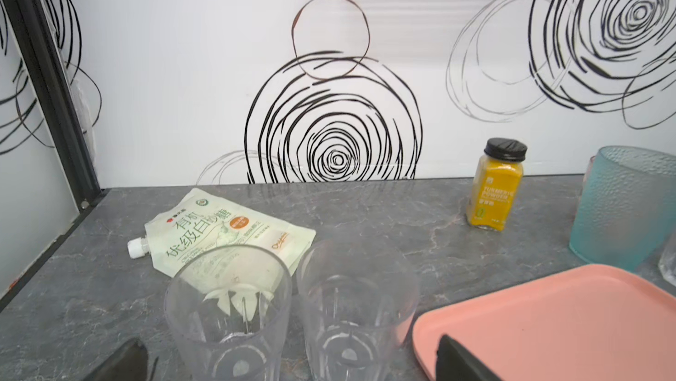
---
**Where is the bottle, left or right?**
right

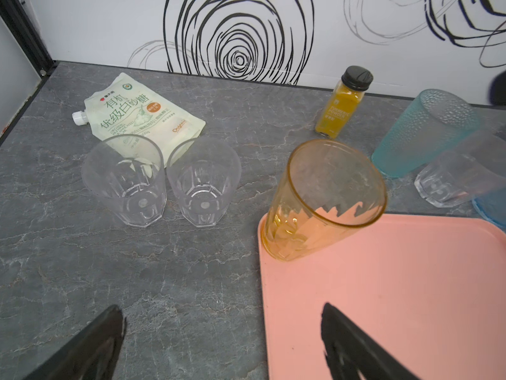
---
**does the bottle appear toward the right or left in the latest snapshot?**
right

